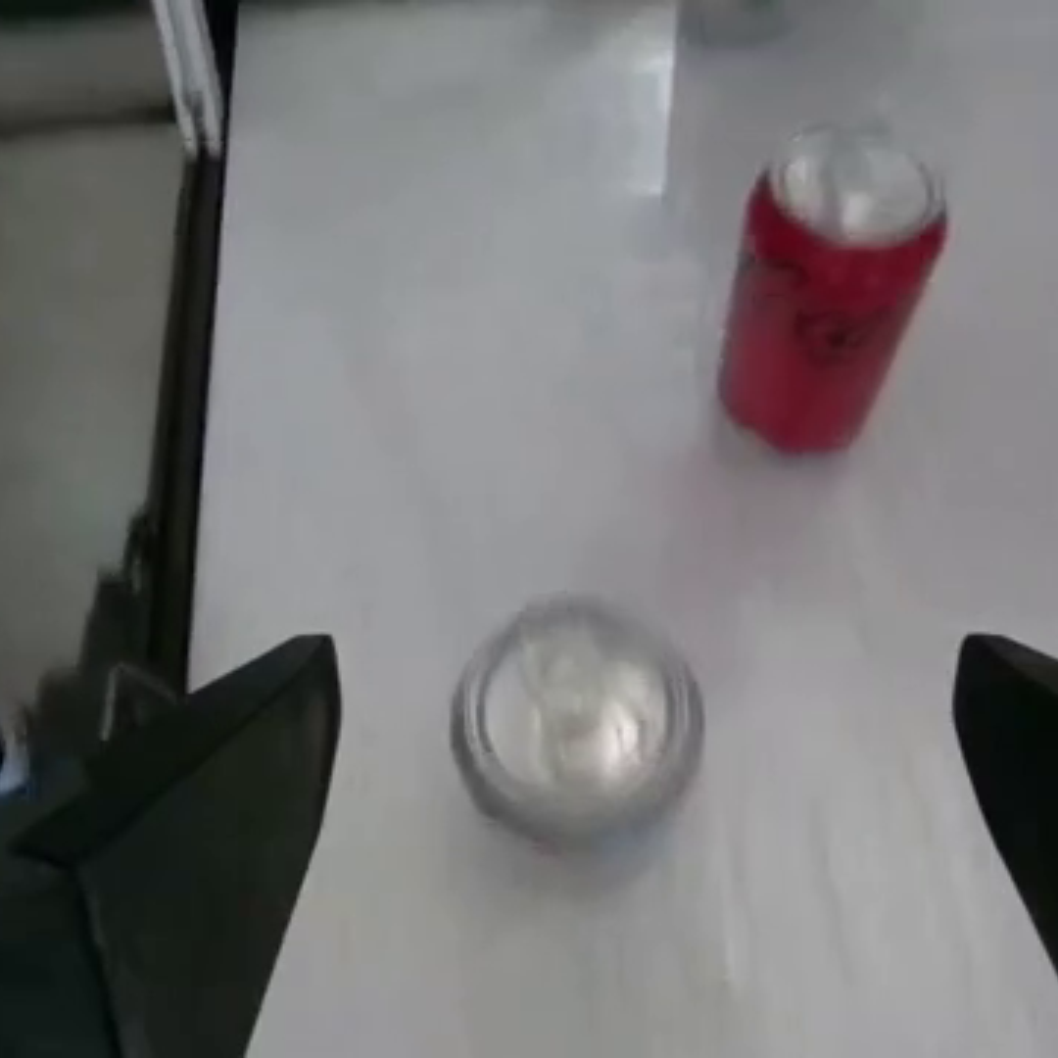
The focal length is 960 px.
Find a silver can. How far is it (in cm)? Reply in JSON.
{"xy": [577, 715], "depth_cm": 23.7}
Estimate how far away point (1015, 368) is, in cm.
41.6
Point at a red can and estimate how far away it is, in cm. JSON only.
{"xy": [844, 216], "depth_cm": 29.4}
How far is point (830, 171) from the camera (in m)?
0.300
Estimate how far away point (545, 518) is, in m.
0.392
